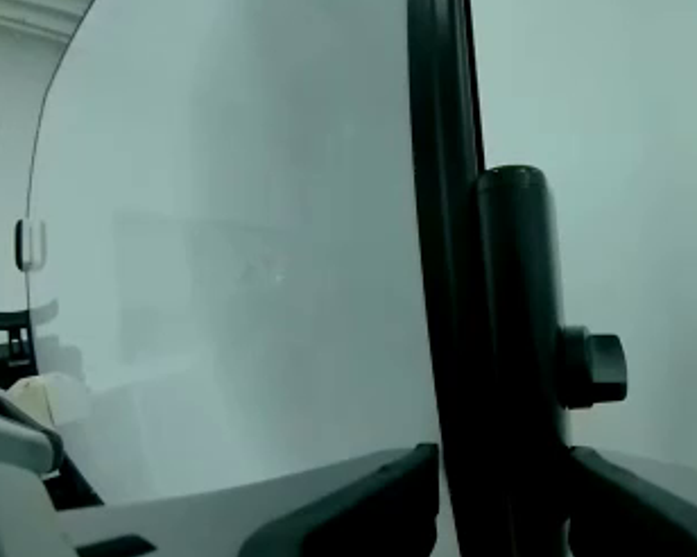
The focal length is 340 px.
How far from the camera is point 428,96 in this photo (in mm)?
103

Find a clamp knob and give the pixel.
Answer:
(598, 365)

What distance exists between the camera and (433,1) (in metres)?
0.103

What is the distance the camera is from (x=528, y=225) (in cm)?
8.2

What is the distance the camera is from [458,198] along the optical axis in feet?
0.314

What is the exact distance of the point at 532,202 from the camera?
0.082 m

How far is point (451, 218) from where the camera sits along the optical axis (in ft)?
0.315

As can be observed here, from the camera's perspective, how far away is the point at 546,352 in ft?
0.264
